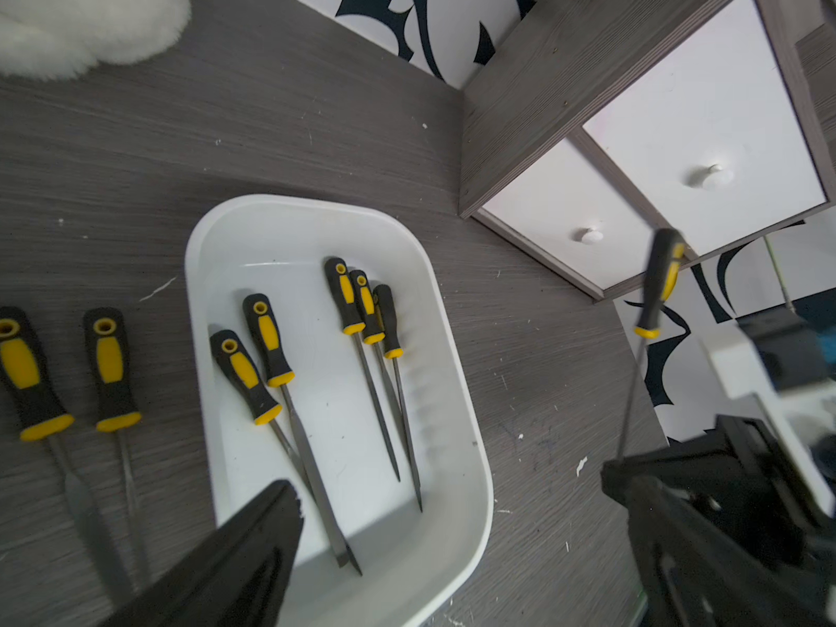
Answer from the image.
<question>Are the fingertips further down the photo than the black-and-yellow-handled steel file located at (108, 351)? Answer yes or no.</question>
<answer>Yes</answer>
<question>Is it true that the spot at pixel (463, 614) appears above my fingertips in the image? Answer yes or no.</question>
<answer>No</answer>
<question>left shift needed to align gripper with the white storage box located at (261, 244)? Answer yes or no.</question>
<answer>Yes</answer>
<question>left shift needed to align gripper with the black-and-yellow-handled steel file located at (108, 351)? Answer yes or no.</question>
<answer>Yes</answer>
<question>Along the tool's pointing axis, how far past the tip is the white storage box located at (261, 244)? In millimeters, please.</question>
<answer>173 millimeters</answer>
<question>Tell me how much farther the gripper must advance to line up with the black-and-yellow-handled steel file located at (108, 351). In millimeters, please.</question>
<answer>91 millimeters</answer>
